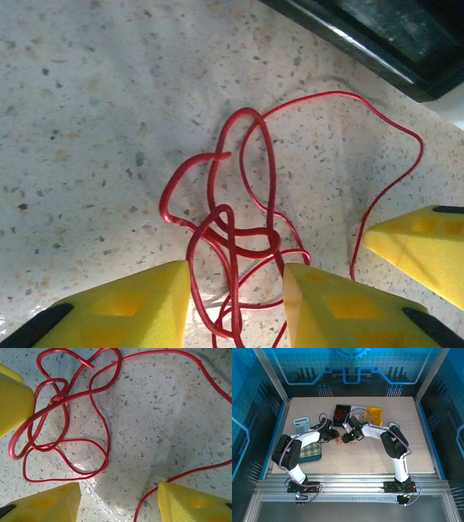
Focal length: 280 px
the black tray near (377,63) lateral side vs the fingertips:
right
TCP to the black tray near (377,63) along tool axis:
0.06 metres
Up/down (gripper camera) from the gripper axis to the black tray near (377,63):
up
